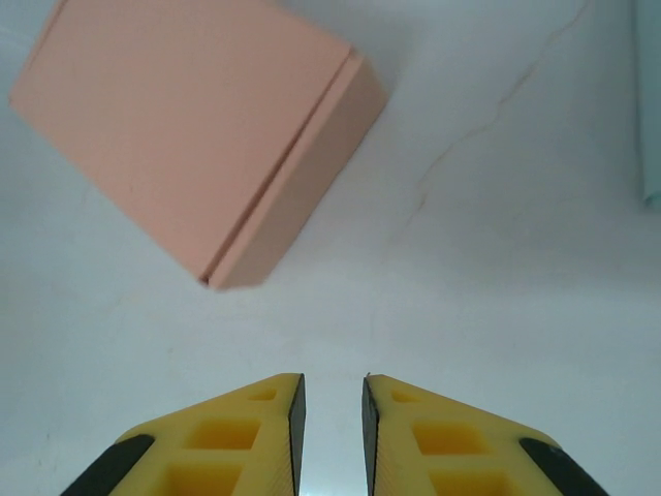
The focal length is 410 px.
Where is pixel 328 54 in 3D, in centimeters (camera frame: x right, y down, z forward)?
(0.0, -6.7, 14.0)

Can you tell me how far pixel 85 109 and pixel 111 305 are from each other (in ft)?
0.34

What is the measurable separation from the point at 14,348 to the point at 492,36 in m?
0.31

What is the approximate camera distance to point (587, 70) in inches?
6.06

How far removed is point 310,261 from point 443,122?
0.08 metres

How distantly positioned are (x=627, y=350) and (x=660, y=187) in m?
0.06

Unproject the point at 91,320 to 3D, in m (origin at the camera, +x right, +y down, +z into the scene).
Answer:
(-0.134, 0.041, 0.227)

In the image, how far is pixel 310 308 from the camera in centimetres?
18.5

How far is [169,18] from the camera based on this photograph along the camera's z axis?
0.537 ft

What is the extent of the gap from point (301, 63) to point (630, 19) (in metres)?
0.12

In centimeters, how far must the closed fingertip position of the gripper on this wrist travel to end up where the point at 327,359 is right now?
8.8

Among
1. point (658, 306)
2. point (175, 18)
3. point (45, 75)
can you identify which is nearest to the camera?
point (658, 306)

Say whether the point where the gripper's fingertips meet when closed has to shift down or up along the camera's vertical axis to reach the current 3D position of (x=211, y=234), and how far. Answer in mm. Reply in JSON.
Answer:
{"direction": "up", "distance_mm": 39}

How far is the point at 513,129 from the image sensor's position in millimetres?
161

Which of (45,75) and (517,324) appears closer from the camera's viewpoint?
(517,324)

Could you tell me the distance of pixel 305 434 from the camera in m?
0.18

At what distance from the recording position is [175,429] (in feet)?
0.22

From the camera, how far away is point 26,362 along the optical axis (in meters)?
0.24

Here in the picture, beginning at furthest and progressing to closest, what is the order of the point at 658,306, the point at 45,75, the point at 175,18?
the point at 45,75, the point at 175,18, the point at 658,306

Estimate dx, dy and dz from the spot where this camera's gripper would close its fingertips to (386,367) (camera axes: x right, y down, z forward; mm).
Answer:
(23, 17, 78)

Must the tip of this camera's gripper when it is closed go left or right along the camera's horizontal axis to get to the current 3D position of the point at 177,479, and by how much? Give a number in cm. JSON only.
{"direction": "left", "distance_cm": 2.4}

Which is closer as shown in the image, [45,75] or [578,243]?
[578,243]

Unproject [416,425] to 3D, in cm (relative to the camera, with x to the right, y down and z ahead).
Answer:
(1.5, 3.0, 6.9)

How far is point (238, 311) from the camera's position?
19.7 centimetres

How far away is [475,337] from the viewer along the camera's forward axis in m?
0.16

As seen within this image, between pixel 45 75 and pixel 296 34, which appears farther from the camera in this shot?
pixel 45 75

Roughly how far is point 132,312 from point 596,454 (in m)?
0.22
